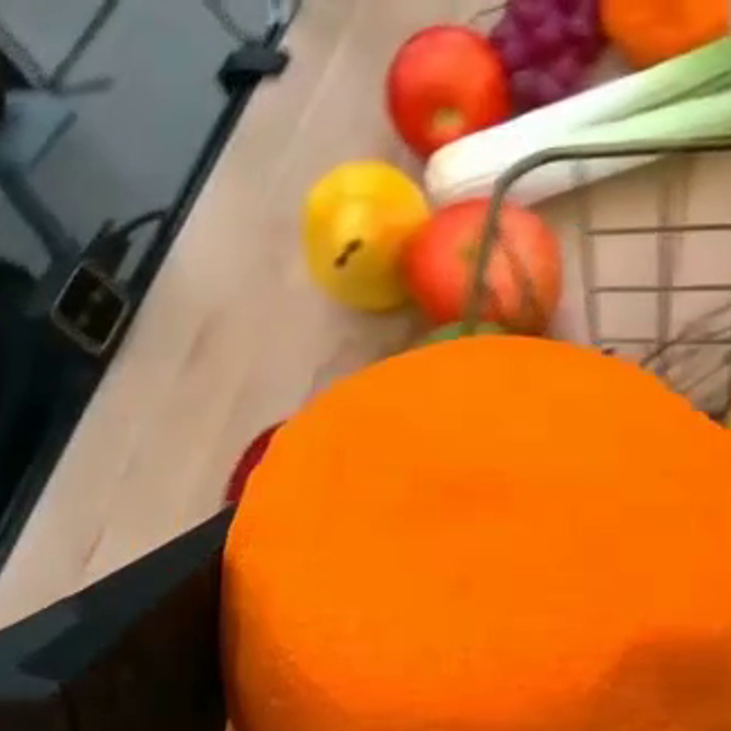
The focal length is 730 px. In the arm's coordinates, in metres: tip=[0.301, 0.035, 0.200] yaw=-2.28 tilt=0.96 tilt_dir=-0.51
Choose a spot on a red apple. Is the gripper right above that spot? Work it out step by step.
Red apple: pixel (448, 90)
Spot straight below the gripper: (503, 529)
Error right in the image ≈ -0.043 m
Error up in the image ≈ 0.324 m
Image right, in the arm's axes = (cos(yaw), sin(yaw)) = (cos(-2.28), sin(-2.28)) = (-0.651, -0.759)
Image up, in the arm's axes = (-sin(yaw), cos(yaw)) = (0.759, -0.651)
Move = error right × image right + error up × image up = -0.043 × (-0.651, -0.759) + 0.324 × (0.759, -0.651) = (0.274, -0.178) m
New position = tip + move = (0.301, 0.035) + (0.274, -0.178) = (0.575, -0.143) m
Distance to move = √(0.274² + (-0.178)²) = 0.327 m
Lined up (within 0.02 m)? 0.327 ≥ 0.02, so no
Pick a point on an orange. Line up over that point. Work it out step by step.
Orange: pixel (513, 562)
Spot straight below the gripper: (503, 529)
Error right in the image ≈ 0.006 m
Error up in the image ≈ -0.017 m
Image right, in the arm's axes = (cos(yaw), sin(yaw)) = (cos(-2.28), sin(-2.28)) = (-0.651, -0.759)
Image up, in the arm's axes = (-sin(yaw), cos(yaw)) = (0.759, -0.651)
Move = error right × image right + error up × image up = 0.006 × (-0.651, -0.759) + (-0.017) × (0.759, -0.651) = (-0.017, 0.007) m
New position = tip + move = (0.301, 0.035) + (-0.017, 0.007) = (0.284, 0.042) m
Distance to move = √((-0.017)² + 0.007²) = 0.018 m
Lined up before the move (within 0.02 m)? 0.018 < 0.02, so yes
